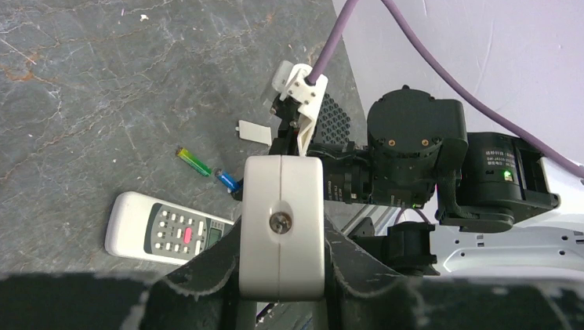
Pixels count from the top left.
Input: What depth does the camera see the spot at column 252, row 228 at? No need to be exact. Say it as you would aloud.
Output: seven centimetres
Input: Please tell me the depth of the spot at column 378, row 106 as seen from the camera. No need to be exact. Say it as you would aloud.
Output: twenty-five centimetres
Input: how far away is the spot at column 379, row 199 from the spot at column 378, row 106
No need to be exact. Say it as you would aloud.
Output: nine centimetres
